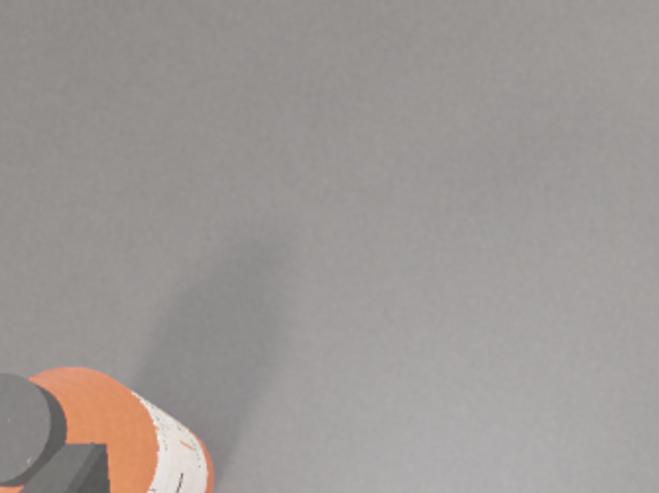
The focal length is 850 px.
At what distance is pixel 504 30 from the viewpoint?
1.479ft

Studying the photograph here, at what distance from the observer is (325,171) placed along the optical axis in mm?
429

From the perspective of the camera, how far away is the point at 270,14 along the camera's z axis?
0.464 metres

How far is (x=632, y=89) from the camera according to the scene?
434 millimetres

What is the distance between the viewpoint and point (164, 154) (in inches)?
17.27

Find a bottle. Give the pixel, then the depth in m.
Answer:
(89, 407), 0.258 m

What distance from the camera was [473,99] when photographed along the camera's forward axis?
438 mm

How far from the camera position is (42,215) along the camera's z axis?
1.414 ft

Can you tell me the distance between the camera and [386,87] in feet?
1.456

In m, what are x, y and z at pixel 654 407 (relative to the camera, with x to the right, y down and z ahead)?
(0.144, 0.072, 0.378)
